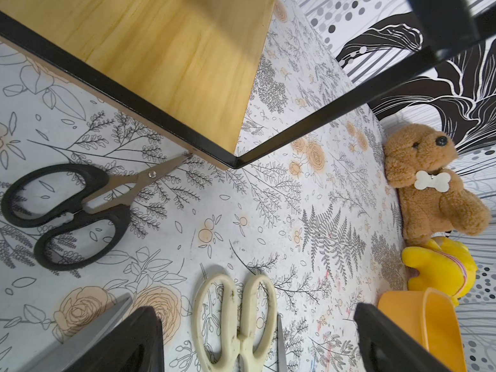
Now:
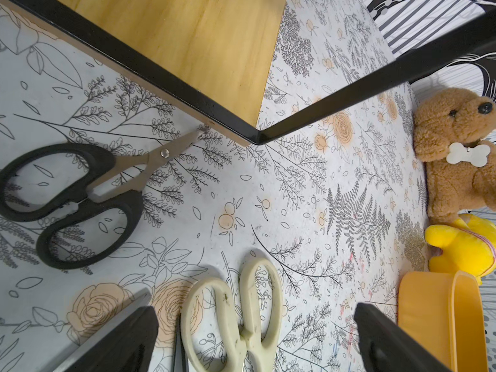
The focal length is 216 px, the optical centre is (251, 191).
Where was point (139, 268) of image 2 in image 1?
[123, 274]
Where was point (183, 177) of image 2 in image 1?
[168, 195]
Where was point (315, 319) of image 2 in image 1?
[292, 334]
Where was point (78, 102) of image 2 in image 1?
[80, 131]
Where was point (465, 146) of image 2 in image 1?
[429, 173]
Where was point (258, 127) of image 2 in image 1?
[236, 154]
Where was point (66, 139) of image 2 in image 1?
[68, 160]
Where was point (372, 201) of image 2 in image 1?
[346, 222]
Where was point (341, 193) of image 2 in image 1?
[315, 214]
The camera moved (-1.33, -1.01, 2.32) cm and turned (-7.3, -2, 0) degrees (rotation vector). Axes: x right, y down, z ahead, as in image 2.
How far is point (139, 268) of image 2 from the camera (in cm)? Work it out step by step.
In image 1: (123, 274)
Lens distortion: small, but non-square pixels can throw off triangulation
Depth ≈ 12.9 cm
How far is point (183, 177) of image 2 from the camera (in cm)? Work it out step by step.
In image 1: (168, 195)
Lens distortion: small
Corrected for the turn = (168, 195) rotated by (7.3, 2, 0) degrees = (176, 168)
Parallax in y = 168 - 177 = -9 px, too small to triangulate
Depth ≈ 15.0 cm
